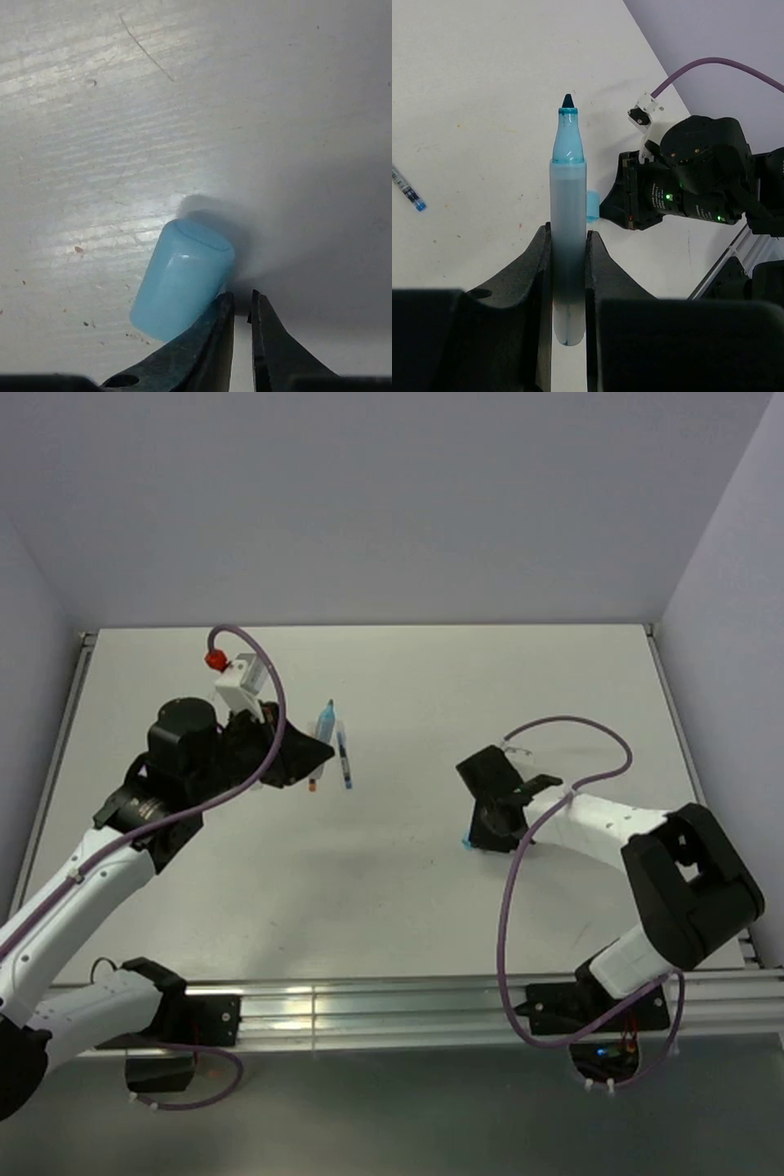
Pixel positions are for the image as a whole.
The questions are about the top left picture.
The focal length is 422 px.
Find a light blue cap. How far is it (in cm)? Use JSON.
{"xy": [183, 279], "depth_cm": 12.9}
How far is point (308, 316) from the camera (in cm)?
15.1
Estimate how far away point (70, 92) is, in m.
0.125
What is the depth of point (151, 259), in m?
0.134
